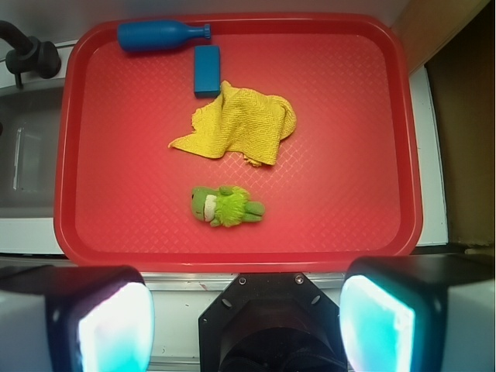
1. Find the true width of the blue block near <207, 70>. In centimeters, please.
about 3.1 cm
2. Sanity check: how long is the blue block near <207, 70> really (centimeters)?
about 6.6 cm
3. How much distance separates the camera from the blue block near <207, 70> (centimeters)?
about 30.6 cm
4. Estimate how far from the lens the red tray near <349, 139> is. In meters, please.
about 0.303 m
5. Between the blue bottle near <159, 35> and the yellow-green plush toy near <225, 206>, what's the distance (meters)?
about 0.223 m
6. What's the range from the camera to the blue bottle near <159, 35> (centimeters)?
about 30.2 cm
